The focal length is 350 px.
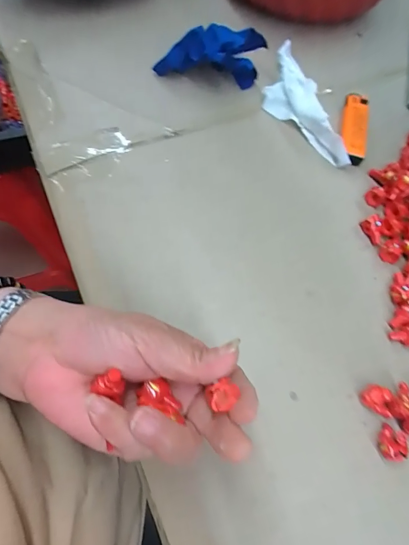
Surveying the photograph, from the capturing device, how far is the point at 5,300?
213mm

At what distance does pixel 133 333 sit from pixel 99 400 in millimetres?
37

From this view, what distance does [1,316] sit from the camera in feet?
0.678

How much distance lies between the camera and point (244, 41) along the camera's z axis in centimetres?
35.9

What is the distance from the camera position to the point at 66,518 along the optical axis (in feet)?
0.708

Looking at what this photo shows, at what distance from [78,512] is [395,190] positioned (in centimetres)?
35.0

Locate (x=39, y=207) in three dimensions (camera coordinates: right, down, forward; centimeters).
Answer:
(-31.6, -12.5, 66.2)

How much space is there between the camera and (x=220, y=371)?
0.605 ft

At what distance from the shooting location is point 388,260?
300 millimetres

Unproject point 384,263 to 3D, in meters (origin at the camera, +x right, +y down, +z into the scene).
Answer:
(0.157, -0.008, 0.300)

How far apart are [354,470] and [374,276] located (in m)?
0.151

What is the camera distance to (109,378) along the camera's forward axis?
7.00 inches

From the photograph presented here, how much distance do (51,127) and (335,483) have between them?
14.98 inches

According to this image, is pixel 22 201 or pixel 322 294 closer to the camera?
pixel 322 294

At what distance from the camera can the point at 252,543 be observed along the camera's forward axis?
0.219m

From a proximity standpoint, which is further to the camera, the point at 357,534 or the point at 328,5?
the point at 328,5

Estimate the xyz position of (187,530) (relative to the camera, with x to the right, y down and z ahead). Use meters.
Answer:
(-0.011, 0.167, 0.224)

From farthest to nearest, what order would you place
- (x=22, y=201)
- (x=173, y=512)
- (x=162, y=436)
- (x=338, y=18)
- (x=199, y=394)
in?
(x=22, y=201) > (x=338, y=18) > (x=173, y=512) > (x=199, y=394) > (x=162, y=436)

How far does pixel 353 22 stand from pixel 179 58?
0.254m

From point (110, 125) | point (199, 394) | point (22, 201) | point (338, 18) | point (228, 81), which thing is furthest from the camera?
point (22, 201)

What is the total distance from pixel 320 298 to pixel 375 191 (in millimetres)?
116

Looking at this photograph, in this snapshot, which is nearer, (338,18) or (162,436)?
(162,436)

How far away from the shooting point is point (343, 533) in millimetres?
221
